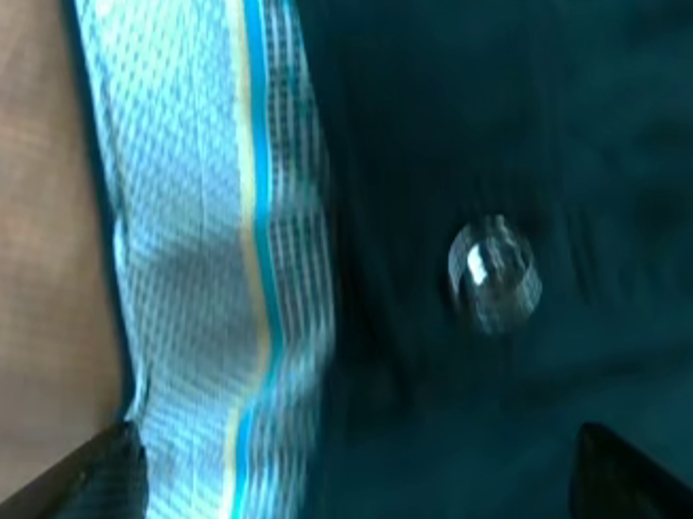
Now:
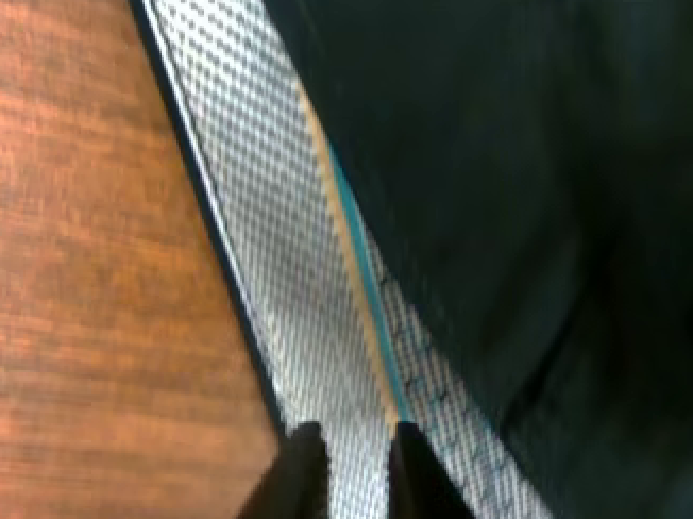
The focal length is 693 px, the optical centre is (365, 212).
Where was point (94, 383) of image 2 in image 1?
out of view
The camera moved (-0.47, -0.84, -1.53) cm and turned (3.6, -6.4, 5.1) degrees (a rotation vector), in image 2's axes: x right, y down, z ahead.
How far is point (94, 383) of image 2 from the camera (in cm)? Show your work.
In image 1: out of view, so can't triangulate
Depth by eye ~ 10.7 cm
